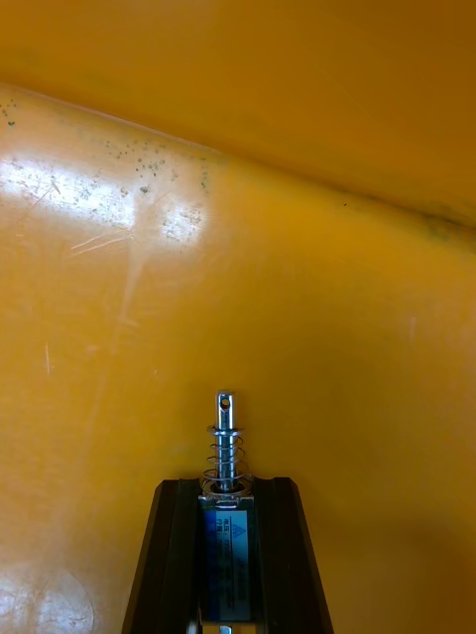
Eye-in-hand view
Tell me the distance from the viewpoint to the spot at (87, 549). Use cm. Answer: around 10.4 cm
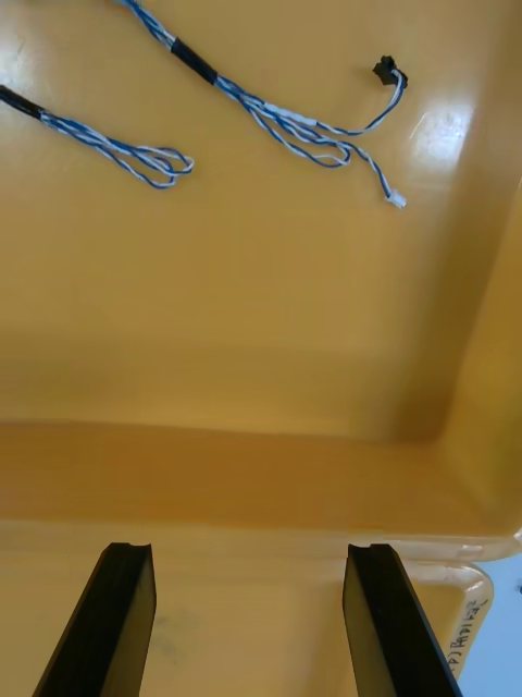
Tell me the distance from the viewpoint to the spot at (231, 325). Use cm. Answer: around 21.0 cm
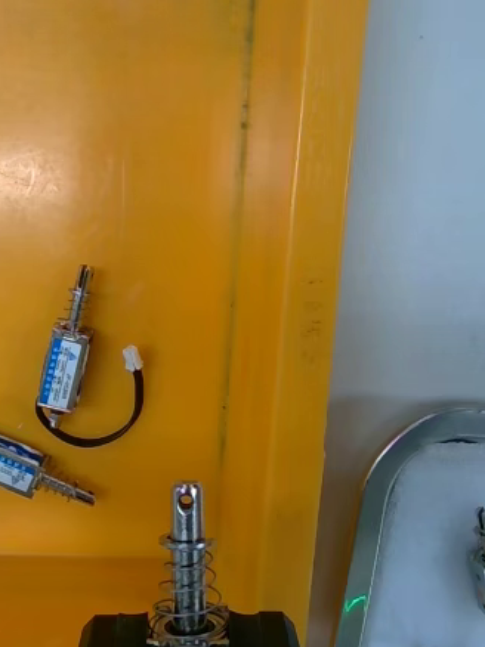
Tell me the distance from the viewpoint to the spot at (153, 545). Use cm. Answer: around 23.3 cm
